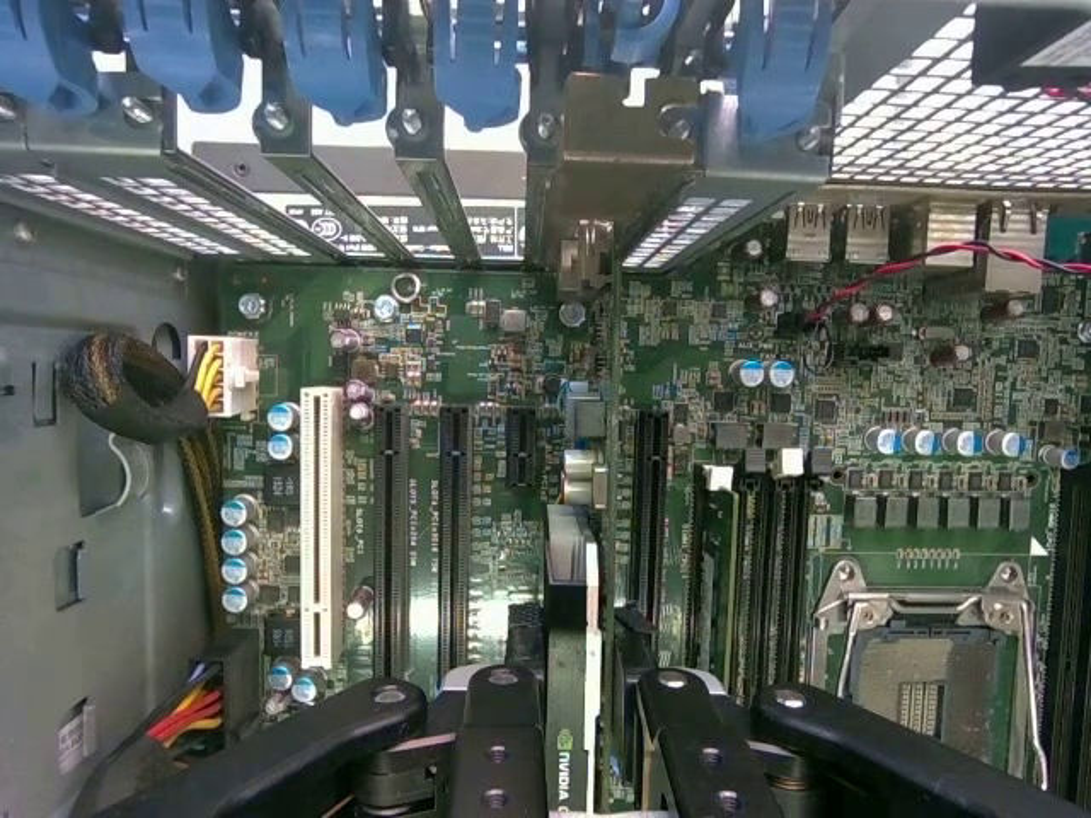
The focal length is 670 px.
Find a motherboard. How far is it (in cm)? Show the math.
Location: (820, 501)
Endpoints: (223, 455), (1059, 523)
Size in pixels = √((1059 − 223)² + (523 − 455)²) = 839 px
True size ≈ 27.5 cm
Depth = focal length × true size / size in pixels = 670 × 27.5 / 839 = 22.0 cm
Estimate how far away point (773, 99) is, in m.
0.092
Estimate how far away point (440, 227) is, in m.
0.156
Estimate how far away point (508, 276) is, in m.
0.211
